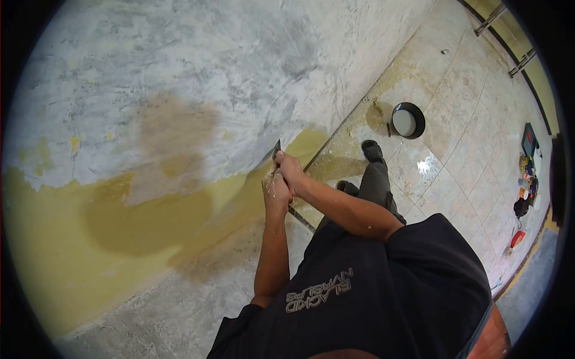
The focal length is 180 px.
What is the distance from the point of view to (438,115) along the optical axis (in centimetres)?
93.7

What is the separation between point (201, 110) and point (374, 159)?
3.896 feet

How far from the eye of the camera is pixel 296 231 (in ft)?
3.970

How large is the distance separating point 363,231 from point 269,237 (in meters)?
0.202

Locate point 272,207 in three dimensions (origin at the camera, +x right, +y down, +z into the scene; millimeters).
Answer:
(-24, 59, 390)

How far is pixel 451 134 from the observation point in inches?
36.45

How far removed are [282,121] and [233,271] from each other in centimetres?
63.9

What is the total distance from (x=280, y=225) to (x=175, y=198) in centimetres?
22.6

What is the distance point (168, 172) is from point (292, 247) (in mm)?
942

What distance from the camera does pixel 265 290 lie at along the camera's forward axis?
1.209 ft

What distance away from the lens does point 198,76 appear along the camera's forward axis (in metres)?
0.159

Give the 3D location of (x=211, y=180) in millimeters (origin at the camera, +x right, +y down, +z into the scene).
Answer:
(-151, 1, 364)

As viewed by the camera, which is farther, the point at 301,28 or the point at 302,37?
the point at 302,37

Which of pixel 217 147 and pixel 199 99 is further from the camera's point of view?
pixel 217 147

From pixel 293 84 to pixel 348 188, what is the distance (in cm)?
106.0

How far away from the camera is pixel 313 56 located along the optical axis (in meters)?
0.295

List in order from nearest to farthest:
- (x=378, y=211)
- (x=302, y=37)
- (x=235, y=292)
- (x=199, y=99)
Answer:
(x=199, y=99)
(x=302, y=37)
(x=378, y=211)
(x=235, y=292)

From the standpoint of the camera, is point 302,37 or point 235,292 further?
point 235,292

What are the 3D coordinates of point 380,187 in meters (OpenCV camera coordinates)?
(0.357, 0.027, 0.614)

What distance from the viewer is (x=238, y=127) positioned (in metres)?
0.303

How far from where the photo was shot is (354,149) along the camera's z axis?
122.8 centimetres

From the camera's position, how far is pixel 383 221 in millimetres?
328

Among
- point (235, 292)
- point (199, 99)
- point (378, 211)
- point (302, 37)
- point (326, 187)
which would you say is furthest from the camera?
point (235, 292)
